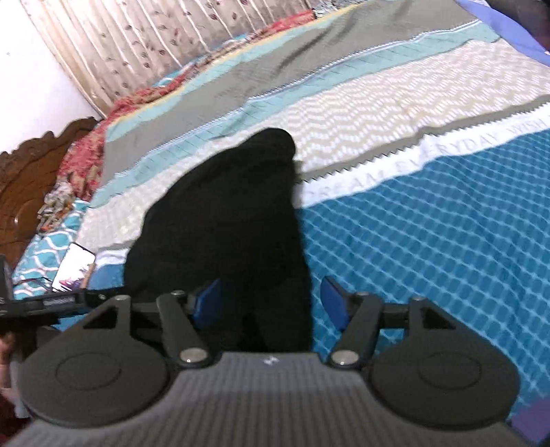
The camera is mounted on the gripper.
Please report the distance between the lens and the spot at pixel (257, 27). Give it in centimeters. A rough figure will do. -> Roughly 103 centimeters
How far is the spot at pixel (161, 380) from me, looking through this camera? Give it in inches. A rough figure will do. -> Roughly 2 inches
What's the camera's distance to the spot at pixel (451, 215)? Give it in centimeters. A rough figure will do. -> Roughly 15 centimeters
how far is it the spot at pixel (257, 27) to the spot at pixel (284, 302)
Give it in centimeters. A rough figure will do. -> Roughly 134 centimeters
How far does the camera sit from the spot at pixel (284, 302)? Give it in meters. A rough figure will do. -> Roughly 0.18 meters
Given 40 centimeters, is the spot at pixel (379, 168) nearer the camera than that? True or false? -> True
